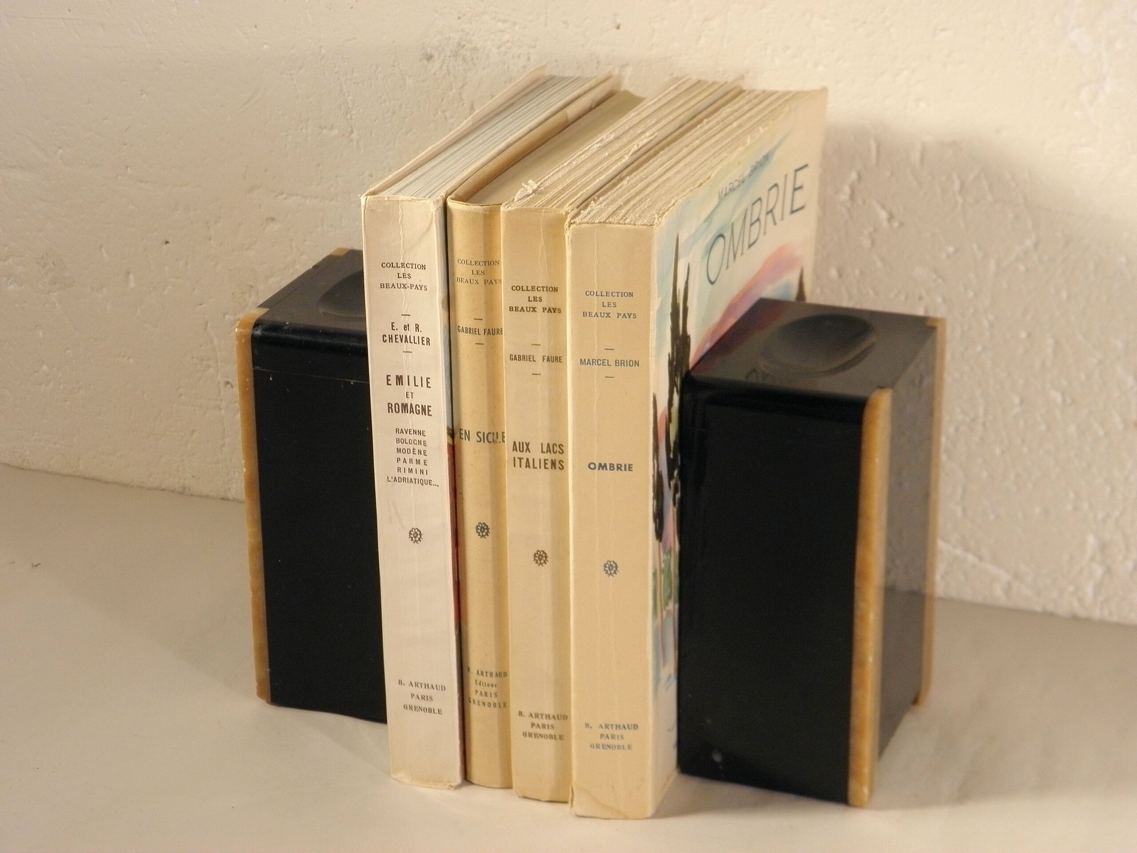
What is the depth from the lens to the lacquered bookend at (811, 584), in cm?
93.1
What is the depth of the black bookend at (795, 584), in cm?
93.1
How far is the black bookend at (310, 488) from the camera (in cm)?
98.7
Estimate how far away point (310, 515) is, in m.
0.953
